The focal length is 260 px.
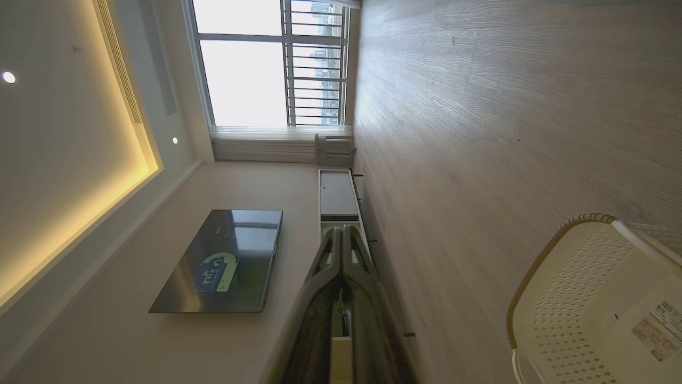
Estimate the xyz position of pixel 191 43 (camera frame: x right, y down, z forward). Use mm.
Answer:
(-1799, -1787, 3148)

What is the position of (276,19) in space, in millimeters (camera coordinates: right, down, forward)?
(-786, -2118, 3227)

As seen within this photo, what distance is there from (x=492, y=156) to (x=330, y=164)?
294.8cm

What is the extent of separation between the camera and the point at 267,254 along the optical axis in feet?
7.118

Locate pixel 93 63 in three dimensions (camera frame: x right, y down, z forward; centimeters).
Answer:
(-231.6, -120.0, 238.2)

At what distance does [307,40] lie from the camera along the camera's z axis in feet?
11.052

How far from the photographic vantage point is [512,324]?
44.2 cm

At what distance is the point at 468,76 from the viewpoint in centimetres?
86.4

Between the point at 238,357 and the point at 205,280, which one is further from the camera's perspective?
the point at 205,280

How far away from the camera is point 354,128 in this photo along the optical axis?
3.604 meters

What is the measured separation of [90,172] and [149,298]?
1278mm

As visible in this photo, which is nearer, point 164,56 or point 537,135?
point 537,135

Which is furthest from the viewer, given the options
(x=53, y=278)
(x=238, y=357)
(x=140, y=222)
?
(x=140, y=222)

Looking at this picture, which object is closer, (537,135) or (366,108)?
(537,135)

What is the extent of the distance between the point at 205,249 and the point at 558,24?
2.468 metres

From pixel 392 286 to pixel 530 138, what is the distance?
1.510 metres

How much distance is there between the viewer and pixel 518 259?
0.659 m

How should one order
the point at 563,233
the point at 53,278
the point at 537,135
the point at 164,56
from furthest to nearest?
the point at 164,56 → the point at 53,278 → the point at 537,135 → the point at 563,233

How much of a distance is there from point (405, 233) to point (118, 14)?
11.108 feet

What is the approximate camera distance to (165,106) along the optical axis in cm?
326.6

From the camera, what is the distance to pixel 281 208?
2.849 m

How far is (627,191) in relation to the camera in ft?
1.327

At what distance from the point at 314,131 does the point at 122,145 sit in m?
2.183
